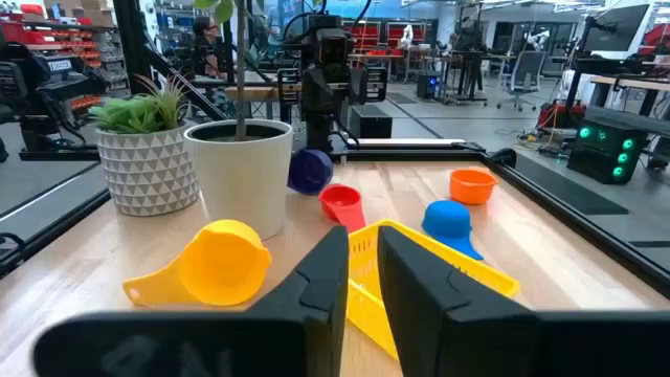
Would packing the yellow measuring cup at (213, 275) away shrink the tally of items left of the gripper in the camera's view?
1. yes
2. no
1. yes
If this photo were cropped to just its right half, would most of the yellow measuring cup at (213, 275) survive the crop?
1. no
2. yes
1. no
If the camera may only move in a straight line, which of the red-orange measuring cup at (340, 197) or the yellow measuring cup at (213, 275) is the longer trip to bump?
1. the yellow measuring cup
2. the red-orange measuring cup
2. the red-orange measuring cup
